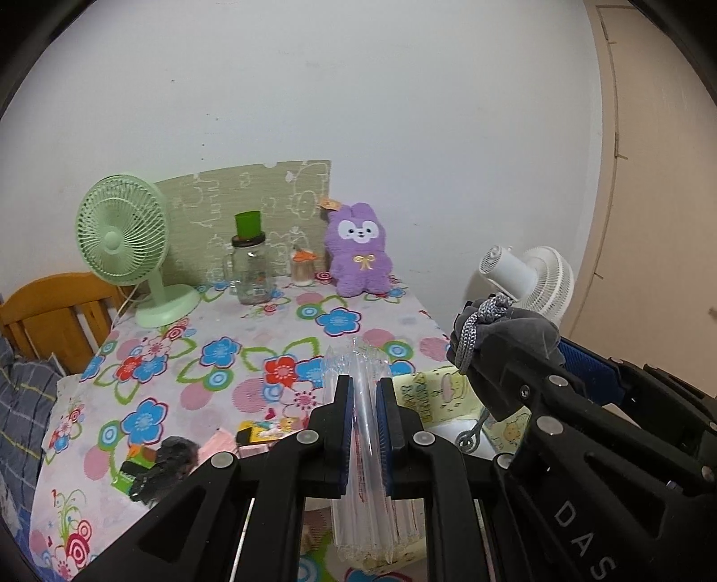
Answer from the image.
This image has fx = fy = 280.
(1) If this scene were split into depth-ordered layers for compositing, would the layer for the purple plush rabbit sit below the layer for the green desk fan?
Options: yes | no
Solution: yes
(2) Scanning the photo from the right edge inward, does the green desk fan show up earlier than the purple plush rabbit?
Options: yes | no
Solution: no
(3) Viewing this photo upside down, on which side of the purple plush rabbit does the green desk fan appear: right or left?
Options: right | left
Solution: right
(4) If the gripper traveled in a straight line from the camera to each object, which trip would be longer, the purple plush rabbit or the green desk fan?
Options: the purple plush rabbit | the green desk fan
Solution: the purple plush rabbit
